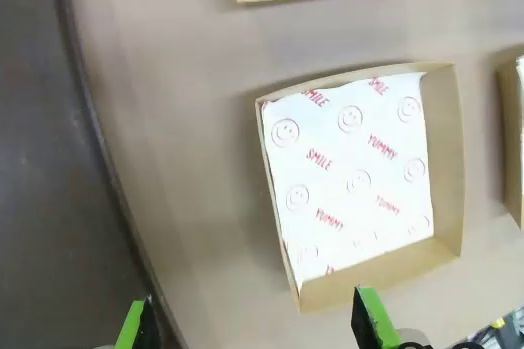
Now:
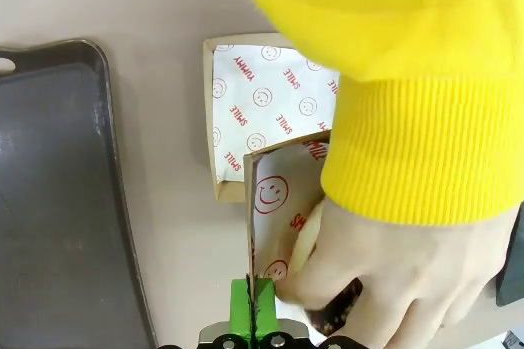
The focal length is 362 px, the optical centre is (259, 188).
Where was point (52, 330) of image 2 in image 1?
[13, 323]
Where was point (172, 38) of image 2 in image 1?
out of view
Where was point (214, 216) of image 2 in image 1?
[234, 58]
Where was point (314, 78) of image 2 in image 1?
out of view
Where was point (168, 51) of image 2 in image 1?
out of view
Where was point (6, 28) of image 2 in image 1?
out of view
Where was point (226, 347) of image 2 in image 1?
on the gripper
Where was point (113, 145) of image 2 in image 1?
out of view
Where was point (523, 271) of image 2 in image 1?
out of view
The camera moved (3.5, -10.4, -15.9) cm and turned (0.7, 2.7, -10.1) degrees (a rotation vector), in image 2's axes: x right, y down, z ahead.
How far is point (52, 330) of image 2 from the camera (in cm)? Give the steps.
In image 1: (13, 323)
Lens distortion: too large to triangulate
Estimated depth ≈ 37.6 cm
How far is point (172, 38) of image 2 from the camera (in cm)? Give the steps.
In image 1: out of view, so can't triangulate
Estimated depth ≈ 30.1 cm
